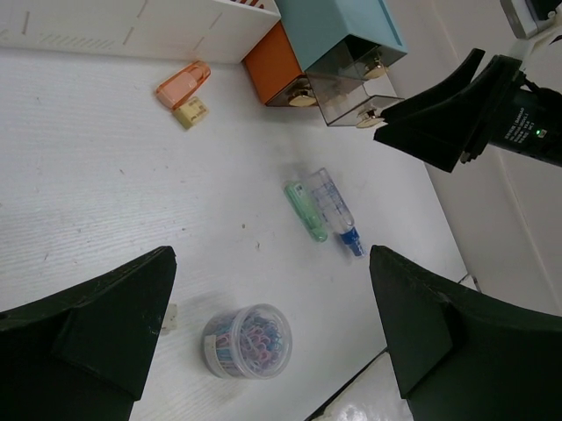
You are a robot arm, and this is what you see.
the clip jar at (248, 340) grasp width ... 5.3 centimetres
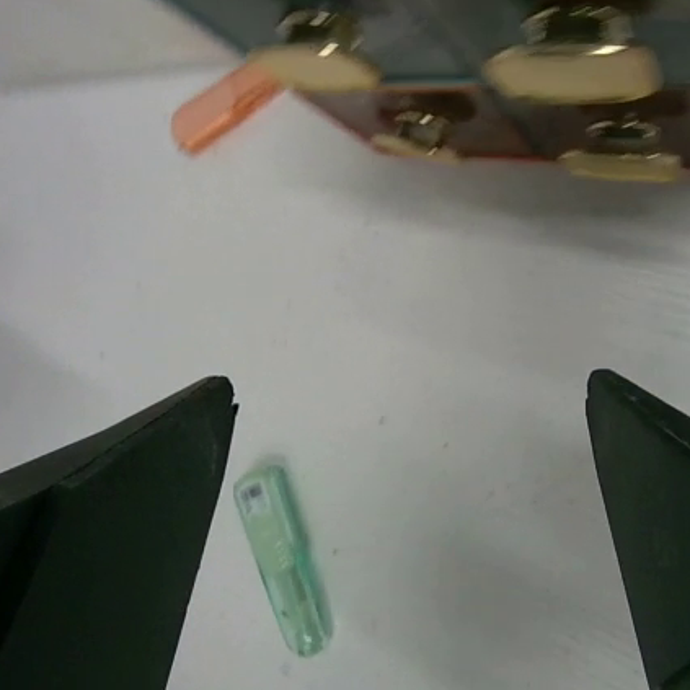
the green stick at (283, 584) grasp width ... 2.4 centimetres
